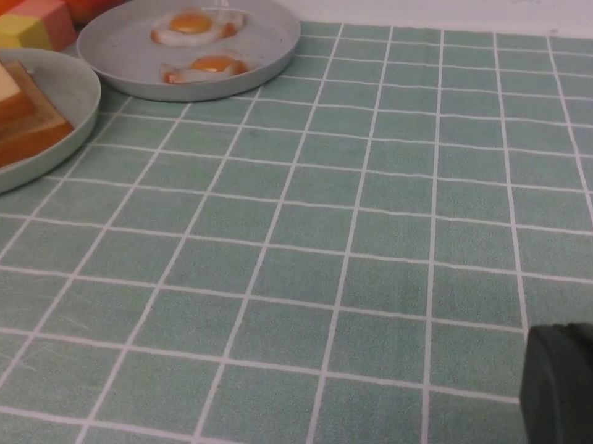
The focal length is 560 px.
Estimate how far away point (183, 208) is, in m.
0.35
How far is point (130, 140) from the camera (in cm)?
40.8
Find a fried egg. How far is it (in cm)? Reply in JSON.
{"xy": [193, 26], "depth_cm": 51.0}
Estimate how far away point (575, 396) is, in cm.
8.8
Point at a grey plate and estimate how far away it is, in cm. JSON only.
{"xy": [116, 48], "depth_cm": 49.2}
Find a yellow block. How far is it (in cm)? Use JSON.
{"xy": [17, 31], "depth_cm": 44.9}
